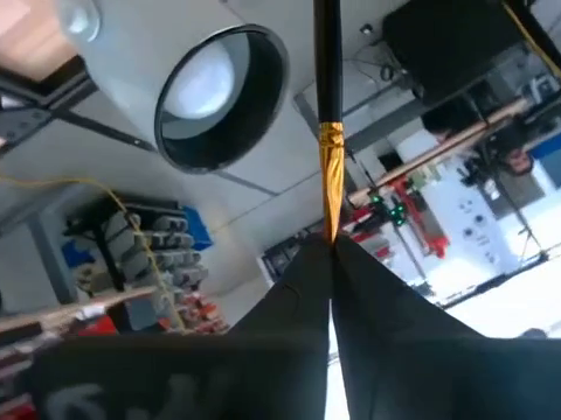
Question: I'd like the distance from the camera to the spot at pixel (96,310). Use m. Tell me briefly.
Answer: From the viewpoint of this photo, the spot at pixel (96,310) is 2.063 m away.

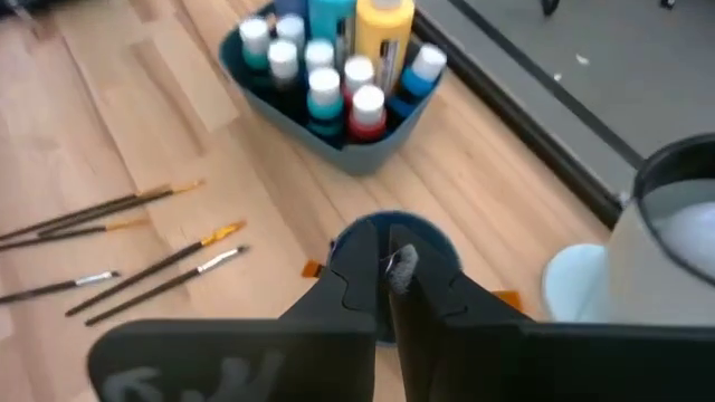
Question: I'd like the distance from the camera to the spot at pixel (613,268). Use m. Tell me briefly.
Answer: From the viewpoint of this photo, the spot at pixel (613,268) is 0.251 m away.

